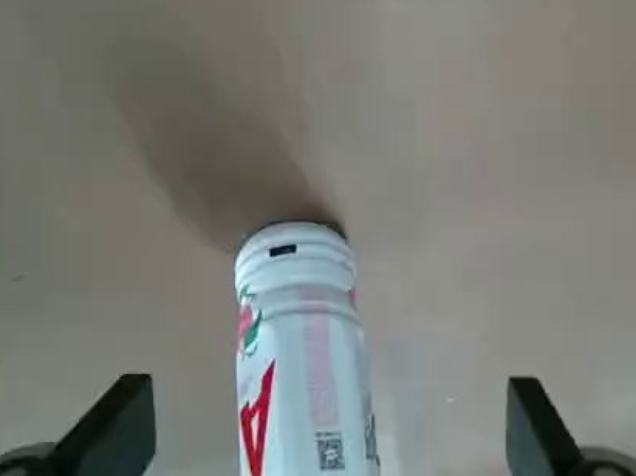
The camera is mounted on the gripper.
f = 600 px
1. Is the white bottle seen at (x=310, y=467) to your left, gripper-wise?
yes
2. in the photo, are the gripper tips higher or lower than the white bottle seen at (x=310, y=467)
higher
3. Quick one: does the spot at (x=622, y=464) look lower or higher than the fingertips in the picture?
lower
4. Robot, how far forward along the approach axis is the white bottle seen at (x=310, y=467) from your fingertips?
approx. 8.5 cm
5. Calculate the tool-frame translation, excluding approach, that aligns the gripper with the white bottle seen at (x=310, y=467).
left by 1.7 cm, down by 7.7 cm
